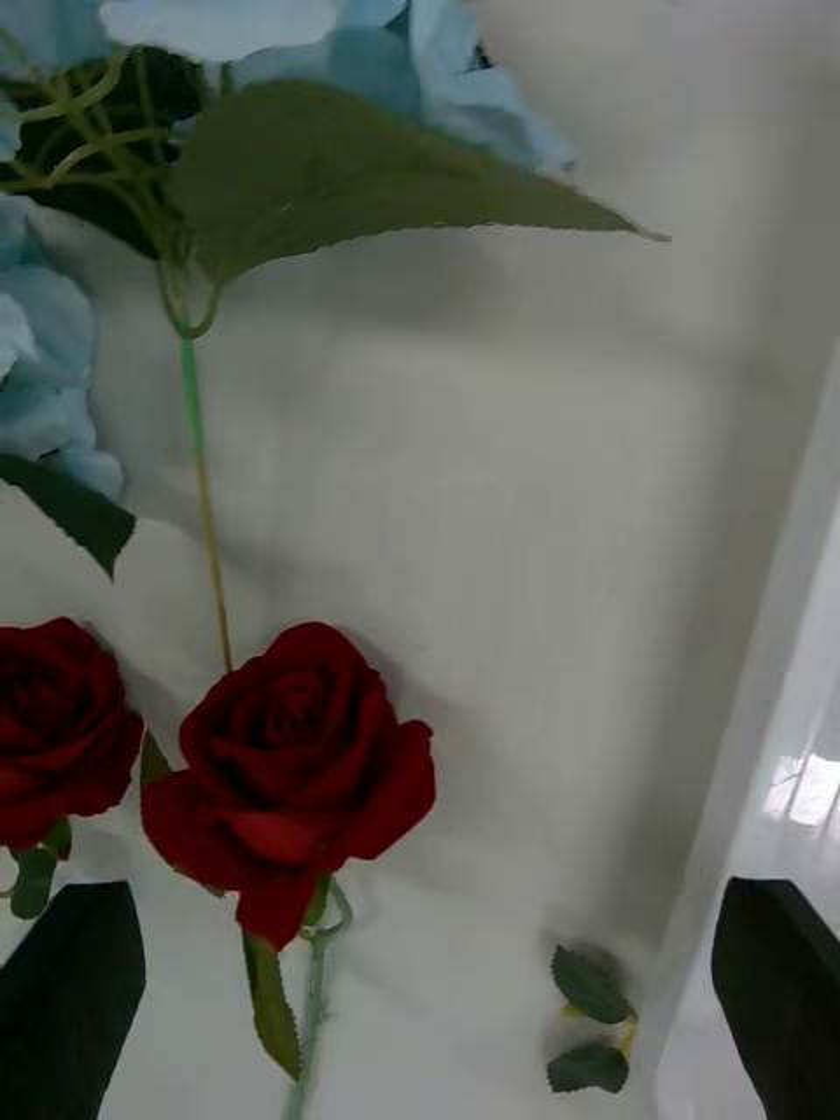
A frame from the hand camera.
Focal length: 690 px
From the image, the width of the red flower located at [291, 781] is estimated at 9 cm.
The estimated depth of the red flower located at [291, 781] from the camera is 21 cm.
